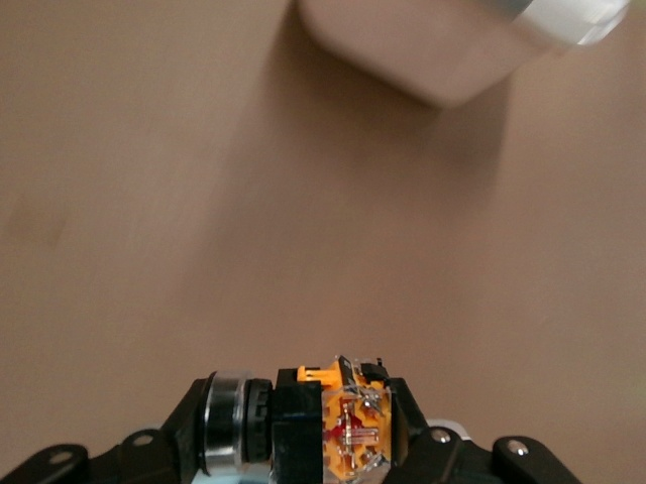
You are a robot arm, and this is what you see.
**Question:** What's the distance from my viewpoint to the tiny orange switch seen at column 348, row 429?
**Answer:** roughly 13.1 centimeters

**Question:** What's the distance from my viewpoint to the spot at column 35, row 271?
**Answer:** roughly 24.5 centimeters

**Question:** What's the distance from my viewpoint to the spot at column 517, row 48?
**Answer:** roughly 27.9 centimeters

**Question:** What's the distance from my viewpoint to the spot at column 34, row 51?
**Answer:** roughly 27.1 centimeters

**Question:** What's the distance from my viewpoint to the spot at column 98, row 128?
**Answer:** roughly 27.6 centimeters

**Question:** What's the distance from my viewpoint to the spot at column 613, row 53?
**Answer:** roughly 53.1 centimeters

**Question:** i need the depth for the spot at column 244, row 303
**Answer:** roughly 28.8 centimeters

**Question:** Give me the depth of the spot at column 166, row 243.
**Answer:** roughly 27.7 centimeters

